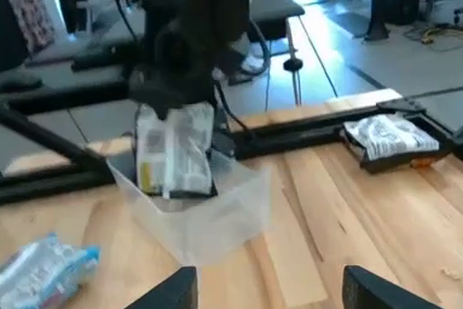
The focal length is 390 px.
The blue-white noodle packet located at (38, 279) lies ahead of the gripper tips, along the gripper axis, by 0.254 m.
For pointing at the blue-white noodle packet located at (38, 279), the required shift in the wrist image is down.
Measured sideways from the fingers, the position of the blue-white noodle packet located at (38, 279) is 0.217 m left.
